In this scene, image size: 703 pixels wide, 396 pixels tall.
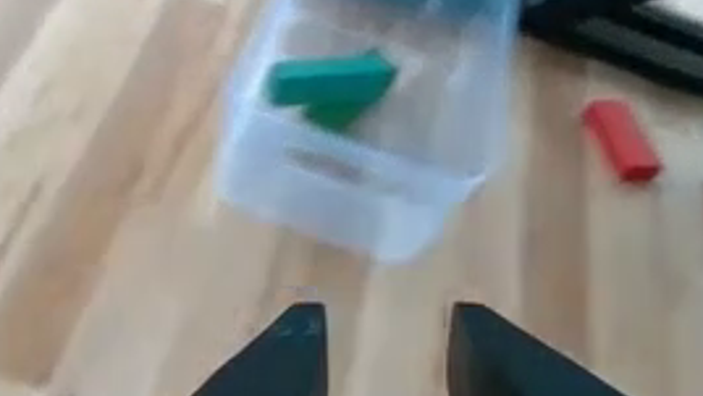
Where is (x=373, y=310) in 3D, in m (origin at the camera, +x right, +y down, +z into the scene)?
(0.011, 0.058, 0.441)

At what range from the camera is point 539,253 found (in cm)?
50.4

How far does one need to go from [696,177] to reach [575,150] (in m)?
0.094

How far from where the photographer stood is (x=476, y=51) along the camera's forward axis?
545mm

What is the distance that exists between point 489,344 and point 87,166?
382mm

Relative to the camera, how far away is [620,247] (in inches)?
20.83

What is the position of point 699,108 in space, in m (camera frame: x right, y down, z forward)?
(0.262, -0.067, 0.648)

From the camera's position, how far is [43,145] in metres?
0.441

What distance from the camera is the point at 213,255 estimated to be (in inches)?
17.00

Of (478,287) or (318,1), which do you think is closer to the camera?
(478,287)

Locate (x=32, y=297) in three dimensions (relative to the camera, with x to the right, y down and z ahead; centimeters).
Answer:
(-14.7, 4.6, 38.6)

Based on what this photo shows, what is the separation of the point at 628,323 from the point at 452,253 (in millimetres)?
110

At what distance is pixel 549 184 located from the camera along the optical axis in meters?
0.544

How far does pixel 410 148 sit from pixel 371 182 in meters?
0.108

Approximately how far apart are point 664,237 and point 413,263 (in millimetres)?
184

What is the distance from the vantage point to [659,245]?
21.27 inches

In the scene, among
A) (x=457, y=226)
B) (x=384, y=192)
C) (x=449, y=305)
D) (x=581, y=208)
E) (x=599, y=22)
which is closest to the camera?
(x=384, y=192)

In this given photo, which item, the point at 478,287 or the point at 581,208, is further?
the point at 581,208

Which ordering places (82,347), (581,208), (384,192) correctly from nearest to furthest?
(82,347) < (384,192) < (581,208)

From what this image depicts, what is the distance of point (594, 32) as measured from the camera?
0.639 m

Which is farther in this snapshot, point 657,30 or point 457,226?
point 657,30

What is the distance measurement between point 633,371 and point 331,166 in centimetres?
20.6

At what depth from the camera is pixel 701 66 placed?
2.146 ft
